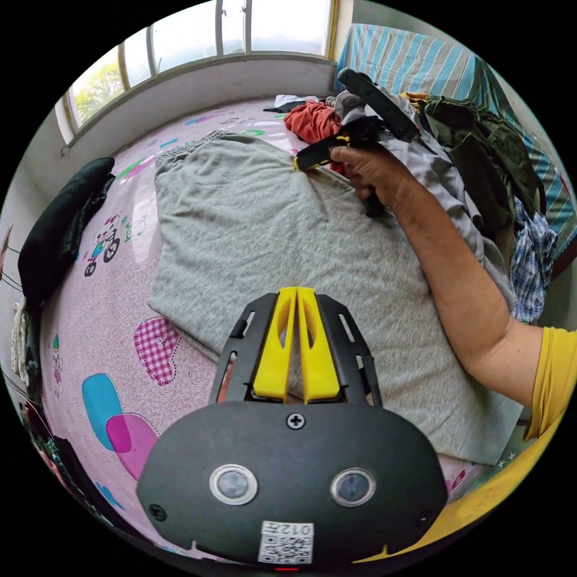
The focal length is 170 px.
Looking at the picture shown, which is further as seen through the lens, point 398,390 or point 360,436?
point 398,390

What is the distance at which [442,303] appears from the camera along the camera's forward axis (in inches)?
7.87

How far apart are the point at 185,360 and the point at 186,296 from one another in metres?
0.085

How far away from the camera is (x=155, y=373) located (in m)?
0.181

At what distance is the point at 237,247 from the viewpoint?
9.54 inches

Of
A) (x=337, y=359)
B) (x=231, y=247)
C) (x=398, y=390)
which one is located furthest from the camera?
(x=231, y=247)

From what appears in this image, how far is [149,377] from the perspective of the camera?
0.582 ft

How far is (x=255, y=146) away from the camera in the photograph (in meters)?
0.356

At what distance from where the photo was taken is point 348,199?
296 millimetres

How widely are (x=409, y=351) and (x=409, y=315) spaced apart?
0.176ft

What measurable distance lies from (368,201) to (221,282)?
28.2 cm

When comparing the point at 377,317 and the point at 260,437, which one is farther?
the point at 377,317

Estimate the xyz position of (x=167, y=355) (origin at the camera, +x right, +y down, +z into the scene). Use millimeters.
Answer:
(-172, 85, 192)

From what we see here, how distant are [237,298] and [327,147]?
28.3 centimetres

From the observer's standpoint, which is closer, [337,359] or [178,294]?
[337,359]

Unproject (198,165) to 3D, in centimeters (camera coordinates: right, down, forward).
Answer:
(-22.7, -31.8, 30.8)

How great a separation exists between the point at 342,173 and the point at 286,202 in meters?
0.176

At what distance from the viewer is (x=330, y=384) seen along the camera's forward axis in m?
0.065

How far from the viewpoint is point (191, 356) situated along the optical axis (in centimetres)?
19.0

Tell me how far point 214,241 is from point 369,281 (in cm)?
24.3

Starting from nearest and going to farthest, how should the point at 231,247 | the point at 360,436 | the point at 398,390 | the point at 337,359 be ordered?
the point at 360,436 < the point at 337,359 < the point at 398,390 < the point at 231,247

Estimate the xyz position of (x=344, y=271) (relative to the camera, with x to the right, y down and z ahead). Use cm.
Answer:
(7.8, -3.4, 23.6)

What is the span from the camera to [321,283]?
229mm
